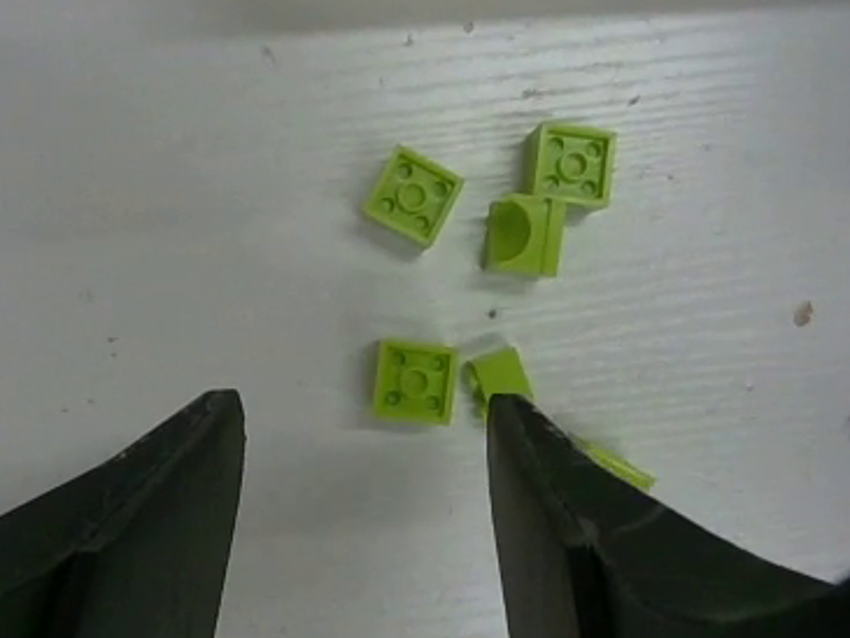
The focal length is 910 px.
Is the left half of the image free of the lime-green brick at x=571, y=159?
yes
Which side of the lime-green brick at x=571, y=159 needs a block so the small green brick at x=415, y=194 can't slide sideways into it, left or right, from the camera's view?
left
